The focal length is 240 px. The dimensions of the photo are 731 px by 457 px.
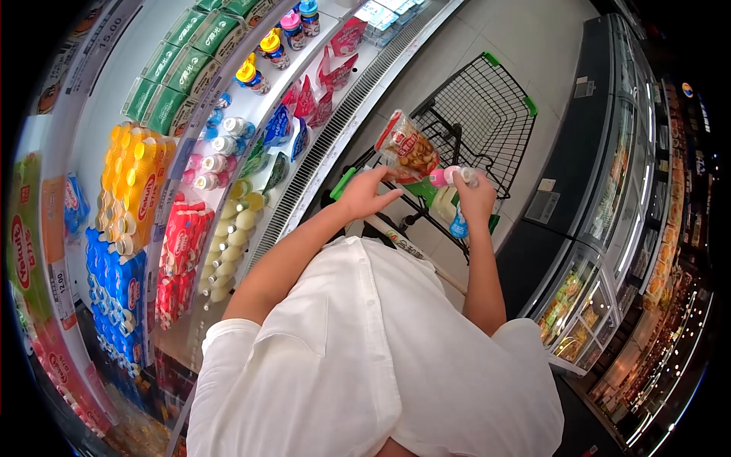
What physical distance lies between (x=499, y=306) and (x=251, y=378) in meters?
0.465

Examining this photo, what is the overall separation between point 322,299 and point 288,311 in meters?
0.051

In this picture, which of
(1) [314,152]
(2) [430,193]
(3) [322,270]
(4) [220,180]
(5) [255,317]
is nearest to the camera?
(5) [255,317]

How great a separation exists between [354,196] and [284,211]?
2.085 feet

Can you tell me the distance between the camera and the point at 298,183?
1001mm

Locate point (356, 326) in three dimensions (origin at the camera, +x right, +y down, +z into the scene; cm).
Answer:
(-1.3, 10.8, 27.4)

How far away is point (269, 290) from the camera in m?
0.359

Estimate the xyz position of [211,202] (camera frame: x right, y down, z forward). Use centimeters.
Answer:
(-49.9, -11.6, 63.3)

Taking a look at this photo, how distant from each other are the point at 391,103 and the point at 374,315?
1631mm

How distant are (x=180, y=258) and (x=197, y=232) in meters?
0.099

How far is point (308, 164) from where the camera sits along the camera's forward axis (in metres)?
0.984

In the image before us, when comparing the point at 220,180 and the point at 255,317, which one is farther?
the point at 220,180

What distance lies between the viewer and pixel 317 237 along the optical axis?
455mm

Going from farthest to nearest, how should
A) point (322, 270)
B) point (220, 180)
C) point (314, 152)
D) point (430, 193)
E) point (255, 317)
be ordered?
point (314, 152) > point (430, 193) > point (220, 180) > point (322, 270) > point (255, 317)

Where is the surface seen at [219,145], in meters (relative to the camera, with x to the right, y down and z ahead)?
(-0.367, -0.232, 0.467)

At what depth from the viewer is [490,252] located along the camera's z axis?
1.503 ft

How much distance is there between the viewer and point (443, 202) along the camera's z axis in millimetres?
741

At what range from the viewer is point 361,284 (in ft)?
1.073

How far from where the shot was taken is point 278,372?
20.6 cm

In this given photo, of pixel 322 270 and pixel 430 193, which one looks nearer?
pixel 322 270

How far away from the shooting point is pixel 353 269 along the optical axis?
0.359m

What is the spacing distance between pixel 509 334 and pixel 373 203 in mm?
372
